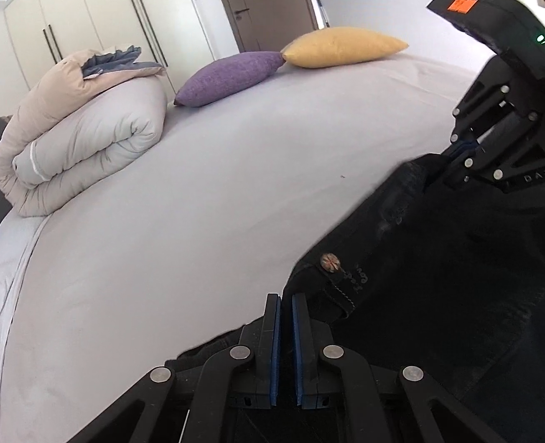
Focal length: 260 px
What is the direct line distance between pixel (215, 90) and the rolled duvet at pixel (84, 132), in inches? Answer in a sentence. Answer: The actual distance between pixel (215, 90) and the rolled duvet at pixel (84, 132) is close to 20.1 inches.
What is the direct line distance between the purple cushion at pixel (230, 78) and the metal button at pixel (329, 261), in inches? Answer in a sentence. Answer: The actual distance between the purple cushion at pixel (230, 78) and the metal button at pixel (329, 261) is close to 38.3 inches.
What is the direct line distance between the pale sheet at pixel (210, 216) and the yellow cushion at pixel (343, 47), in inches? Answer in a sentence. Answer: The actual distance between the pale sheet at pixel (210, 216) and the yellow cushion at pixel (343, 47) is close to 33.4 inches.
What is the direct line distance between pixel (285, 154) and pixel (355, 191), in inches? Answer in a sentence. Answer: The actual distance between pixel (285, 154) and pixel (355, 191) is close to 6.8 inches.
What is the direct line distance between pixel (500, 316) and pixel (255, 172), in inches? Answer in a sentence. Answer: The actual distance between pixel (500, 316) and pixel (255, 172) is close to 15.8 inches.
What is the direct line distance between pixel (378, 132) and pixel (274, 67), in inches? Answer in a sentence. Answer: The actual distance between pixel (378, 132) and pixel (274, 67) is close to 28.0 inches.
